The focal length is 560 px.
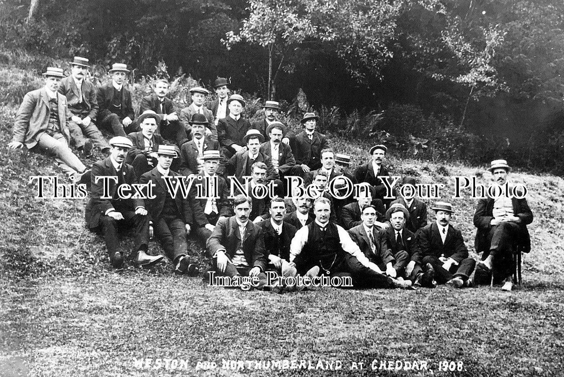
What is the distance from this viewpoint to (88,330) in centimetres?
611

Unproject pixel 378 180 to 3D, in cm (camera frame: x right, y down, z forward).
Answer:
(114, -9, 668)

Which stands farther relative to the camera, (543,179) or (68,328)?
(543,179)

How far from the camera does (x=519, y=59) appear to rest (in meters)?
7.41

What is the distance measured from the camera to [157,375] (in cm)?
595

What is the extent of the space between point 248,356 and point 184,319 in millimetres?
791

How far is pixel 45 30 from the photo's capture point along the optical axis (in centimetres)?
726

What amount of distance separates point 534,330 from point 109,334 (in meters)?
4.66

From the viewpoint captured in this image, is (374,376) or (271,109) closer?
(374,376)

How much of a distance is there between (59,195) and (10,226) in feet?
2.16

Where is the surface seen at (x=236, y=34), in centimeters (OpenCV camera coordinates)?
(-59, -198, 726)

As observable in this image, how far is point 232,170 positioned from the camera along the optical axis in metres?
6.64

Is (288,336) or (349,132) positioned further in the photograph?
(349,132)

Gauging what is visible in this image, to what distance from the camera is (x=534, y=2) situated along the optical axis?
7.40m

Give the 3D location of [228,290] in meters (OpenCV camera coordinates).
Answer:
(-0.59, 1.13, 6.27)

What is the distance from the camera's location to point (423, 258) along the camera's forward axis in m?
6.41

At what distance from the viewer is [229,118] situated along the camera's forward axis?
22.9 ft

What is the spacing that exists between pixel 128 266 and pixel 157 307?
1.89ft

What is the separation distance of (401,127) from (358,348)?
2.97 m

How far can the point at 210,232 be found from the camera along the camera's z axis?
249 inches

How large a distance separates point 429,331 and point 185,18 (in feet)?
15.9
